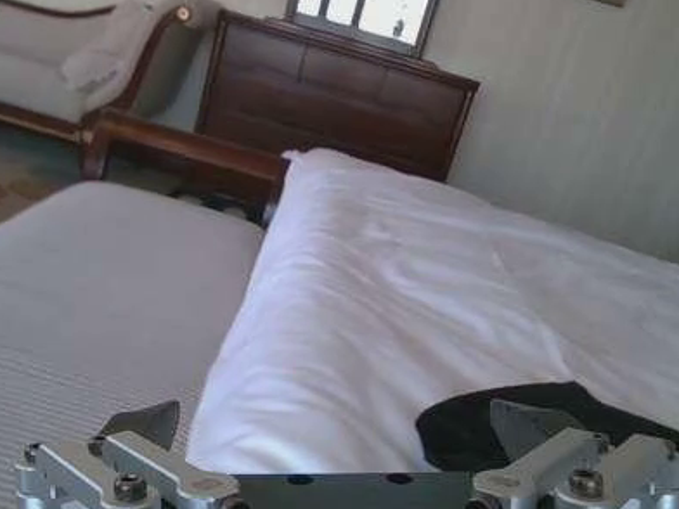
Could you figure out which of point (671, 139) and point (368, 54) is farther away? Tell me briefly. Looks like point (671, 139).
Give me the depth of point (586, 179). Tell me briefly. Its depth is about 3.58 meters.
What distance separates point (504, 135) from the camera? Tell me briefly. I'd estimate 3.52 meters.
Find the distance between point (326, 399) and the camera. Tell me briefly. It's 0.53 meters away.
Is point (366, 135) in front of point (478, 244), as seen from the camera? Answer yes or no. No
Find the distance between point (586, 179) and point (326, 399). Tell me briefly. I'd say 3.34 meters.
